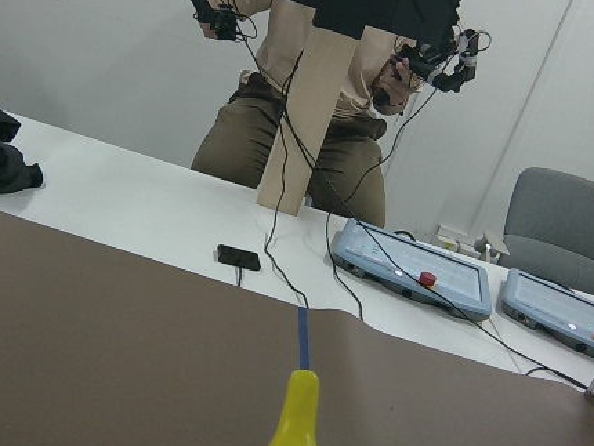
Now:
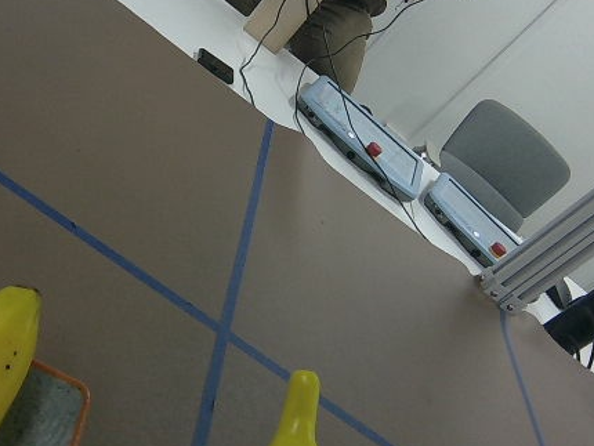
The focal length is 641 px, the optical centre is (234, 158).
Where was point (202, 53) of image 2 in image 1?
[221, 249]
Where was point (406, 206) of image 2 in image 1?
[485, 325]
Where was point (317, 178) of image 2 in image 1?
[370, 354]
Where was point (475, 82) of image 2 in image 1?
[508, 154]
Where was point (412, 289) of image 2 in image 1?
[518, 445]
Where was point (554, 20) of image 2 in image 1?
[556, 69]
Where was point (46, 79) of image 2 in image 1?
[54, 374]
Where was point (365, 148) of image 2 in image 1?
[417, 281]
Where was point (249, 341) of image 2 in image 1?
out of view
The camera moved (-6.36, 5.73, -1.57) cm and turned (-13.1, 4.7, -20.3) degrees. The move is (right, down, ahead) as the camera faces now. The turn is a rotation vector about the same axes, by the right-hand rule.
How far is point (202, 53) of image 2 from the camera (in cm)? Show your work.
Same point in image 1: (221, 249)
Lens distortion: small
Corrected for the turn = (221, 249) rotated by (13.1, -4.7, 20.3) degrees = (164, 85)
Disparity in x = 164 − 202 = -38 px
Pixels from centre = 164 − 234 = -70 px
Depth = (focal length × move right − pixels from centre × move ahead) / disparity = (641 × (-6.36) − (-70) × (-1.57)) / (-38) = (-4076.76 − 109.9) / (-38) = -4186.66 / (-38) = 110.2 cm
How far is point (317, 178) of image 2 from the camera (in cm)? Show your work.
Same point in image 1: (370, 354)
Lens distortion: small
Corrected for the turn = (370, 354) rotated by (13.1, -4.7, 20.3) degrees = (265, 227)
Disparity in x = 265 − 317 = -52 px
Pixels from centre = 265 − 234 = 31 px
Depth = (focal length × move right − pixels from centre × move ahead) / disparity = (641 × (-6.36) − 31 × (-1.57)) / (-52) = (-4076.76 − (-48.67)) / (-52) = -4028.09 / (-52) = 77.5 cm
